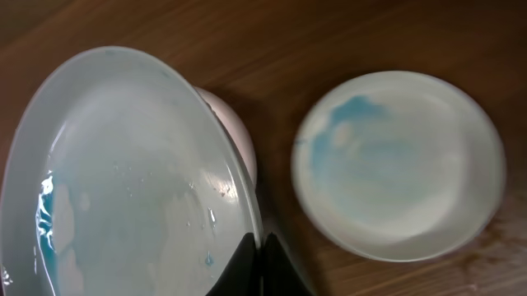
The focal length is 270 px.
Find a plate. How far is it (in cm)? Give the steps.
Location: (399, 164)
Edges: (398, 71), (398, 261)
Apparent size = 261 − 71 = 190 px
Physical size ≈ 19.0 cm
Distance = focal length × physical size / apparent size = 270 × 19.0 / 190 = 27.0 cm
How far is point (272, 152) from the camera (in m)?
0.30
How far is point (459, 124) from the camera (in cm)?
26.3
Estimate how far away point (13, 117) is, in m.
0.39
